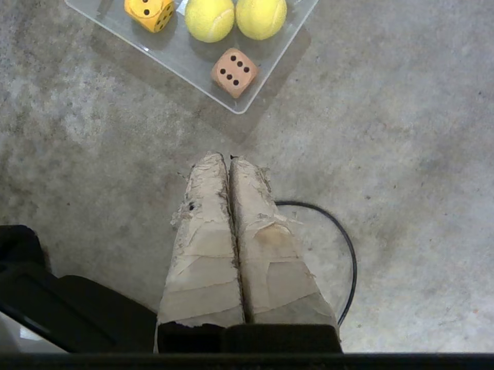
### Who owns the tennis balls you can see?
I can't tell from the photo who owns the tennis balls.

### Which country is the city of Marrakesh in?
Marrakesh is in Morocco.

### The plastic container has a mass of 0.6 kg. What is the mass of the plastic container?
0.6 kg

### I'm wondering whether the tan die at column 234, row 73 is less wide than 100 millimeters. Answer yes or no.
Yes.

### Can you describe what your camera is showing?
My worn, tape-wrapped gripper fingers point toward a clear plastic container holding two tennis balls and two dice on a concrete floor, with a black cable and a dark object nearby.

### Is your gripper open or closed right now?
It looks closed.

